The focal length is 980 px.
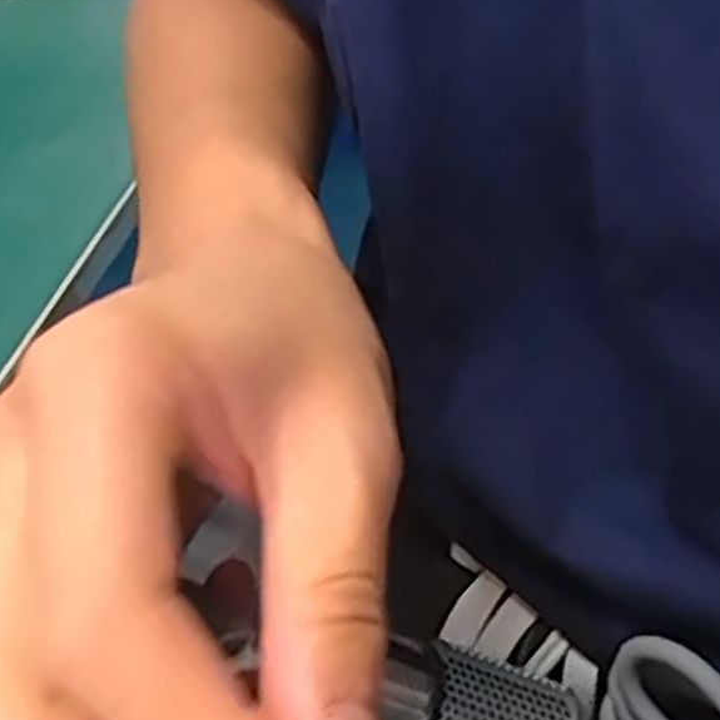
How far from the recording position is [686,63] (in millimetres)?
223

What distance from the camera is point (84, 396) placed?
0.145m

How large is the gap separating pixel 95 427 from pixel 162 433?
0.011 metres

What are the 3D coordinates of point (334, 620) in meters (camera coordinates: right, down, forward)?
(-0.004, 0.039, 0.151)

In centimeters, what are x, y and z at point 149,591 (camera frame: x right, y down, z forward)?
(-2.9, 3.2, 13.3)

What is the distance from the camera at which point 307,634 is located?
0.491ft

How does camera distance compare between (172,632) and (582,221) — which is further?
(582,221)

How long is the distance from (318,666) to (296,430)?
0.132 ft

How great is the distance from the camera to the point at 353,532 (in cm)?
16.2

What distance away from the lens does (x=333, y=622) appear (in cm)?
15.1

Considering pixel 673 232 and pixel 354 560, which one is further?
pixel 673 232

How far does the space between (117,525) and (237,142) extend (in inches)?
5.59

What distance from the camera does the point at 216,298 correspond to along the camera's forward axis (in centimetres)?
17.4

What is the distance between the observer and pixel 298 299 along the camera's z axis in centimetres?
18.8

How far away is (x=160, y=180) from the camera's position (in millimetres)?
273

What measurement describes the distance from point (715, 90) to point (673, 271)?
4.8cm

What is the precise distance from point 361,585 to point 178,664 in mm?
36

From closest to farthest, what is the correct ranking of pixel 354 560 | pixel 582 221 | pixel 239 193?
pixel 354 560, pixel 239 193, pixel 582 221

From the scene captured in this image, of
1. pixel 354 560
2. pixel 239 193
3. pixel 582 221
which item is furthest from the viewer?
pixel 582 221

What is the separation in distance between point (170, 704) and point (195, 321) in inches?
2.52

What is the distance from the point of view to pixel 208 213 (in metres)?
0.230

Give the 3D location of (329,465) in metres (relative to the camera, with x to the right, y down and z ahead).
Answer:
(-0.006, 0.018, 0.168)

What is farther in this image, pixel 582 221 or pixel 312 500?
pixel 582 221
